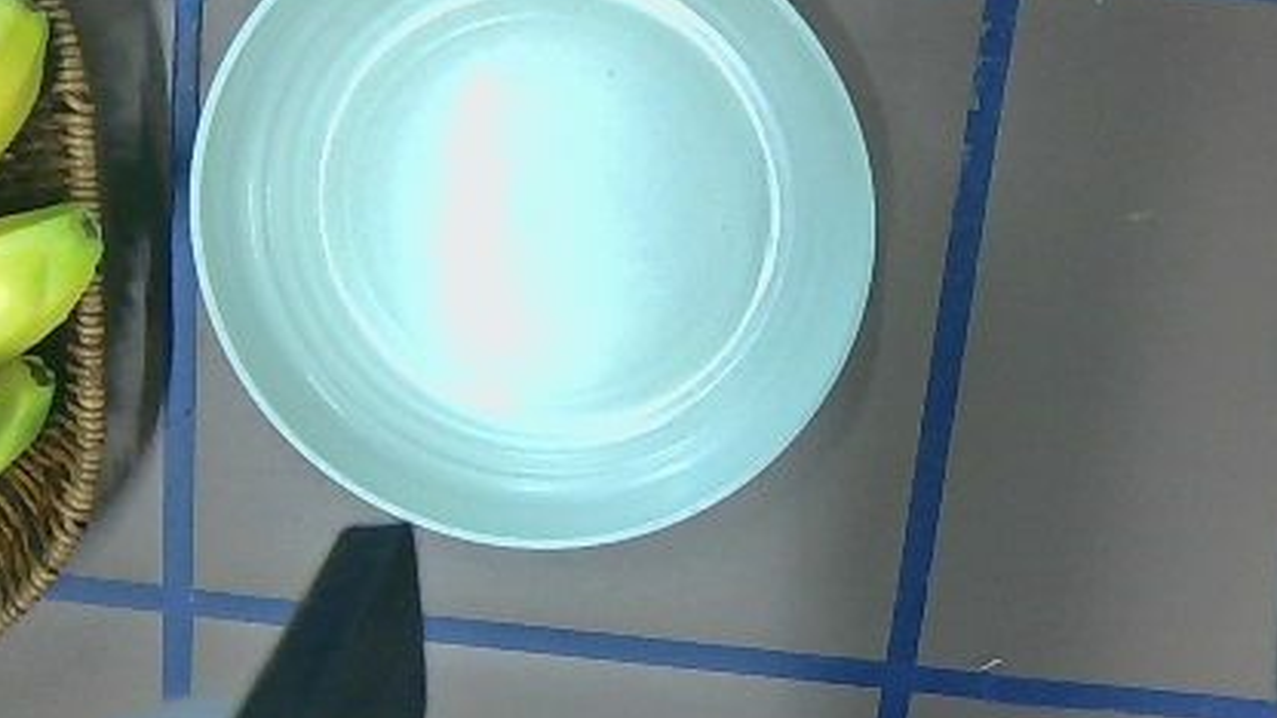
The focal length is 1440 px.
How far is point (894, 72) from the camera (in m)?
0.426
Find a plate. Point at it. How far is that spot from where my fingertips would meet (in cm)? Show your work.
Where the fingertips would meet: at (849, 552), depth ≈ 15.9 cm
Plate: at (532, 210), depth ≈ 43.1 cm
Forward = object depth - fingertip depth = 43.1 - 15.9 = 27.2 cm
Right of the fingertips ≈ -7.5 cm
Down from the fingertips ≈ -3.7 cm
Total distance = √(forward² + right² + down²) = √(27.2² + (-7.5)² + (-3.7)²) = 28.5 cm
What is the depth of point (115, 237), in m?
0.443
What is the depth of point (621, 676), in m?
0.477
